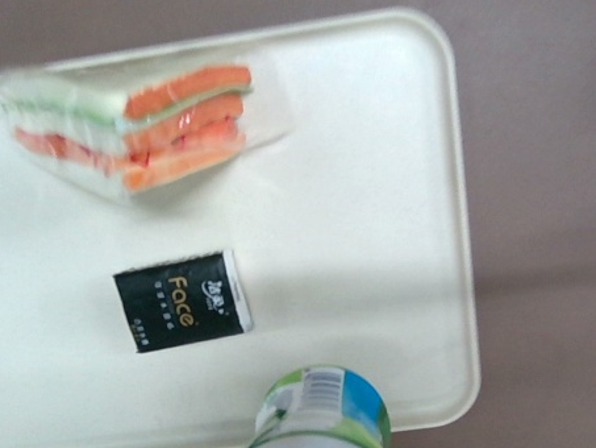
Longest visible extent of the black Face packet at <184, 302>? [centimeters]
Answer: About 7.4 centimeters
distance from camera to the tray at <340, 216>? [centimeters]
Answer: About 33.0 centimeters
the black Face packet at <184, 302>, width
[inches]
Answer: About 2.0 inches
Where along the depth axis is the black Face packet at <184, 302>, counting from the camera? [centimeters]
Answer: About 31.6 centimeters
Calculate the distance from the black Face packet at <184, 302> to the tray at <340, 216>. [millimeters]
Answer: About 112 millimeters
